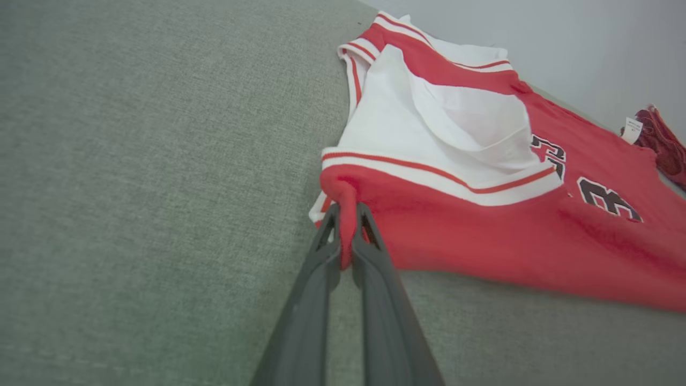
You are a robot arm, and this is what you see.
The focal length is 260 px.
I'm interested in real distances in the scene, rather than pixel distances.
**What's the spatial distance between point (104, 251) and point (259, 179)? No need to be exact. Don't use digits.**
Six centimetres

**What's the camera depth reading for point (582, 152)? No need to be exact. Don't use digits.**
Twenty-four centimetres

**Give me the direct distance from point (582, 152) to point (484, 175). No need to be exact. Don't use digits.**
Eighteen centimetres

